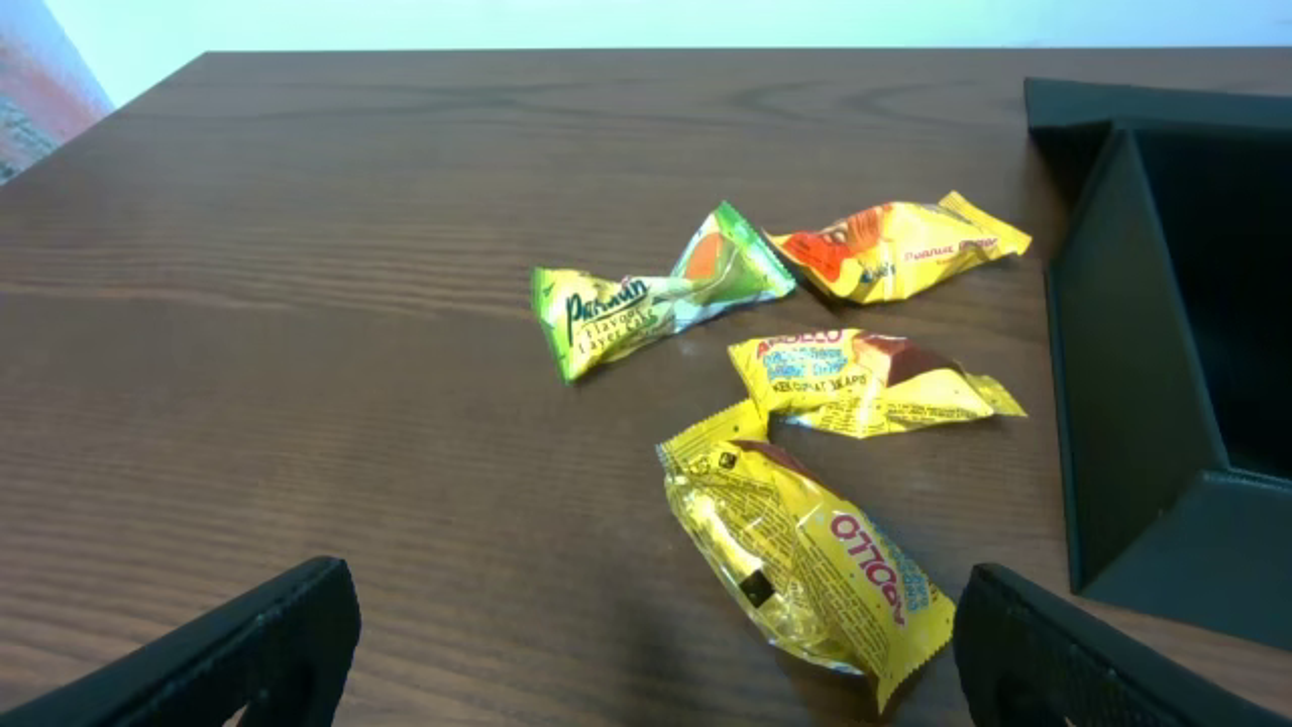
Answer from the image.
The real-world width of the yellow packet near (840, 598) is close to 5.0 cm.
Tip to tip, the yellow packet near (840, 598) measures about 10.5 cm.
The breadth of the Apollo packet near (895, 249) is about 4.5 cm.
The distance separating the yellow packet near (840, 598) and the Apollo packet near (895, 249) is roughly 17.8 cm.
